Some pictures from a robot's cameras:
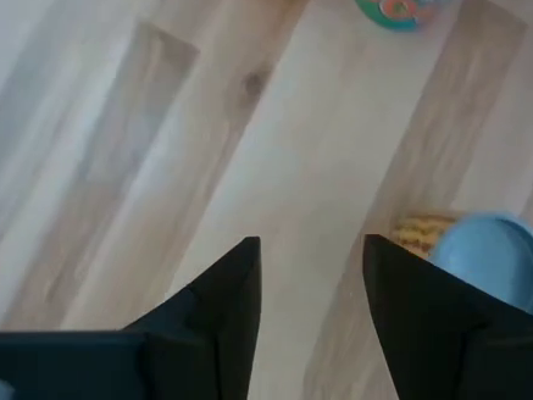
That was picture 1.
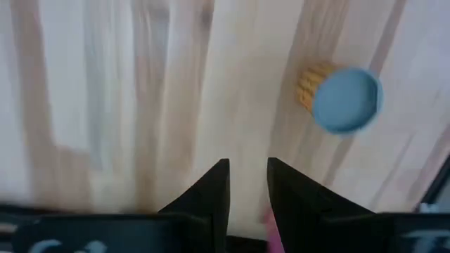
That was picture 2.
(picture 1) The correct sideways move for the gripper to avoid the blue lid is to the left.
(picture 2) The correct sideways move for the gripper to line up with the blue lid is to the right.
